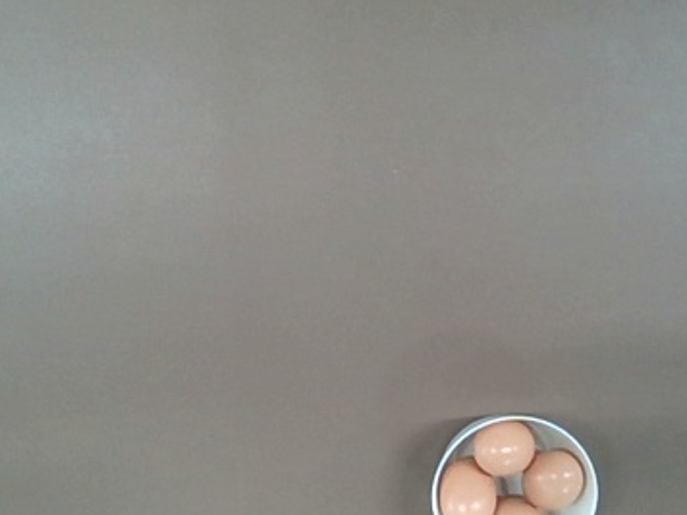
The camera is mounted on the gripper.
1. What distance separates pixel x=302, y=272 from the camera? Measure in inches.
21.8
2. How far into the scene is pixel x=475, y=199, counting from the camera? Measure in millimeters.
550
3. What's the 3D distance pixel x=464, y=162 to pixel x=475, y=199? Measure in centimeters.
2.8
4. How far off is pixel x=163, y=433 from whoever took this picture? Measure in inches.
22.2
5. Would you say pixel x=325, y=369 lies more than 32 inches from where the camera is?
no
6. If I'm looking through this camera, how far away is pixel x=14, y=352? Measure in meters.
0.559
